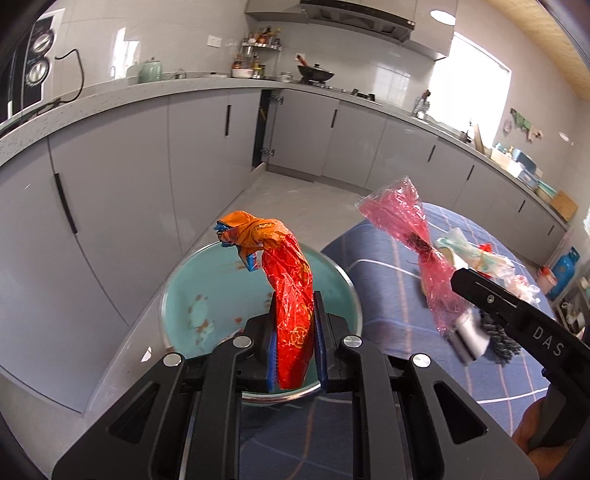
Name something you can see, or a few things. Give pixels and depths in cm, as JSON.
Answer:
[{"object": "teal bin", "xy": [207, 295], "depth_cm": 31.7}, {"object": "red wrapper", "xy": [291, 295], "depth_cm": 10.2}]

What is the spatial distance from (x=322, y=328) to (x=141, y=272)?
77.7cm

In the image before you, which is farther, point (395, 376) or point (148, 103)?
point (148, 103)

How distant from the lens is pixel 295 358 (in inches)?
3.51

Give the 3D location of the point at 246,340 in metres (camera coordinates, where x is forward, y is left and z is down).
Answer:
(0.075, 0.017, 0.035)

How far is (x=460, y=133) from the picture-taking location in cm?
171.3

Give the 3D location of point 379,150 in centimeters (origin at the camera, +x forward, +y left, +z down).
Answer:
(158.6, -65.9, -71.8)

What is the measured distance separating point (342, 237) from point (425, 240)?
232mm

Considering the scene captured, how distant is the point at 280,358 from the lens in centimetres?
8.8

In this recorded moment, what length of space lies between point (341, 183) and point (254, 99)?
103.9 centimetres

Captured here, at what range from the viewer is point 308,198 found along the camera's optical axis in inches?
66.49

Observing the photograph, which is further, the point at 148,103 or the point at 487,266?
the point at 148,103

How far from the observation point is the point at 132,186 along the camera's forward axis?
1.640 ft

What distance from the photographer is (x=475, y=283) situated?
0.12 meters

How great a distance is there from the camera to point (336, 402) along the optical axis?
18.4 centimetres

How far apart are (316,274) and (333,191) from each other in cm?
164.4

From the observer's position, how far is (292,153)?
1.76 metres

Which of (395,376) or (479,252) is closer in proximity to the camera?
(395,376)
